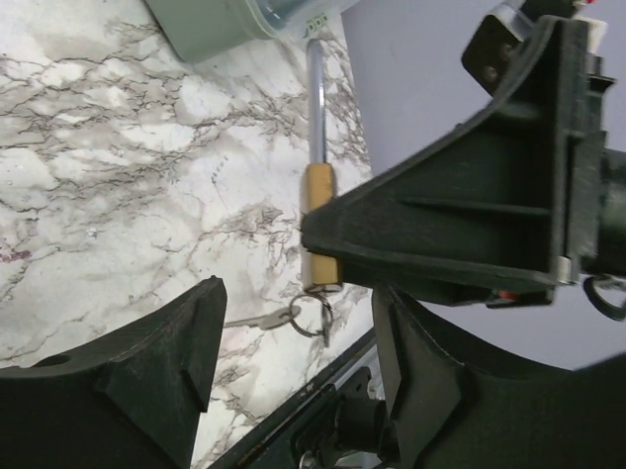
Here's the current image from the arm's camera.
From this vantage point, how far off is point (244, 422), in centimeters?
37.4 centimeters

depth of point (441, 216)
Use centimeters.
13.3 centimeters

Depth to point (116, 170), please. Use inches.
11.9 inches

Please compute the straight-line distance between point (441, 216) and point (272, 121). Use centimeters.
38.8 centimeters

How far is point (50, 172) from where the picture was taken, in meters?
0.263 meters

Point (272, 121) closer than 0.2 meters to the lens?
no

